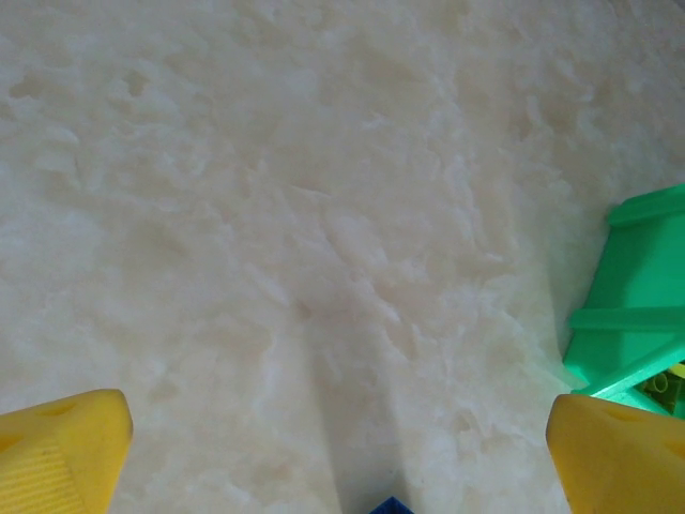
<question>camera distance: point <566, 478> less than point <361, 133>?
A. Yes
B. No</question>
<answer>A.</answer>
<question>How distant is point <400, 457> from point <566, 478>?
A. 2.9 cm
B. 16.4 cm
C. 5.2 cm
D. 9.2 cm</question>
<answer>B.</answer>
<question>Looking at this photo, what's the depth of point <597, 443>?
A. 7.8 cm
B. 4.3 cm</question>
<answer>A.</answer>
